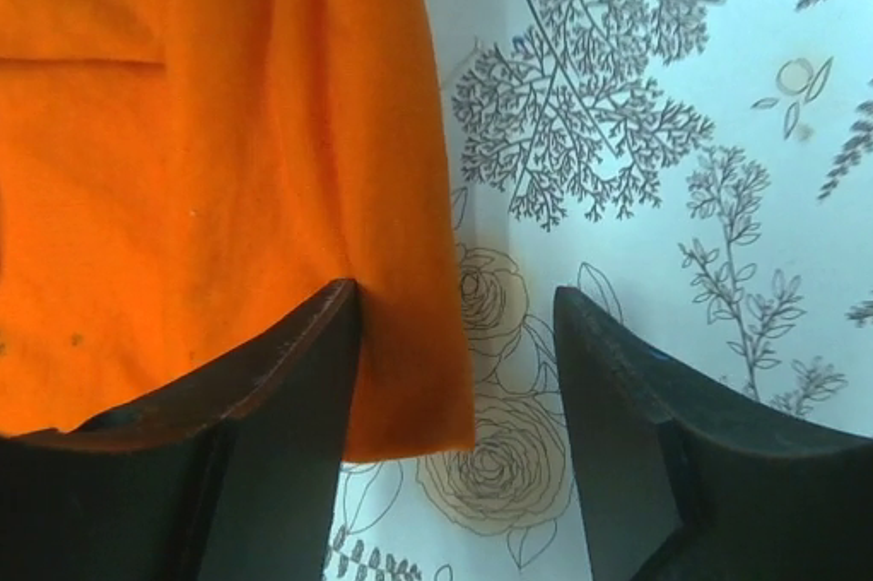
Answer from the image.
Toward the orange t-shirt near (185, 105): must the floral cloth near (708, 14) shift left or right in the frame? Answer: left
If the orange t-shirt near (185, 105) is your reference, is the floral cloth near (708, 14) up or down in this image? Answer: up
